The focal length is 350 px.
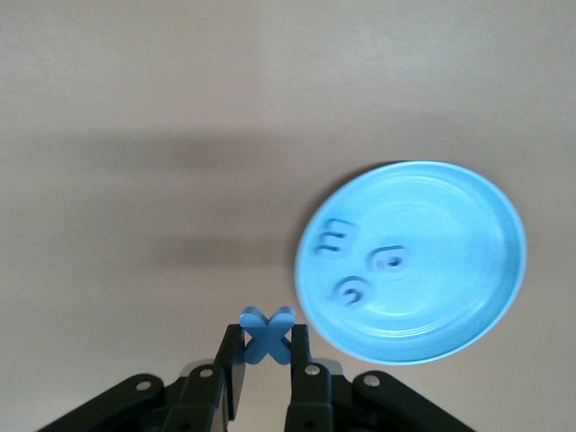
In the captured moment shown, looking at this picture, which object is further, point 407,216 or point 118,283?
point 118,283

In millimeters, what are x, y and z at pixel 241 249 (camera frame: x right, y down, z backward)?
(-45, 30, -326)

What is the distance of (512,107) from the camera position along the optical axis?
0.28 meters

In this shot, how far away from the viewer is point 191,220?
0.32 meters

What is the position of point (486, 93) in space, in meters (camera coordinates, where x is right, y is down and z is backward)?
(0.159, -0.100, -0.279)

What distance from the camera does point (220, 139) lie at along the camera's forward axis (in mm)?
294

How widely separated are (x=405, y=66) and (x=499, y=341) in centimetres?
28.6

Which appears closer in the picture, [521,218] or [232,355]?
[232,355]

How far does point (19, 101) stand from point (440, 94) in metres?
0.35

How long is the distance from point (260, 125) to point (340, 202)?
93mm

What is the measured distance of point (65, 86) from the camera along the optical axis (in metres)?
0.28

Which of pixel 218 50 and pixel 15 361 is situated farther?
pixel 15 361

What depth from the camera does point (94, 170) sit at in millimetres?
304

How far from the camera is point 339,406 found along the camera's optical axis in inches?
4.17

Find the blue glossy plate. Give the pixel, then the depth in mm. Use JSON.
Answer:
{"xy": [504, 271], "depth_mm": 309}

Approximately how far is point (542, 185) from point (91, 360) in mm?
474

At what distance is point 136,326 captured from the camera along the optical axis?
35.5cm

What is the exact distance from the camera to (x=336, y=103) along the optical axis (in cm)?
28.4
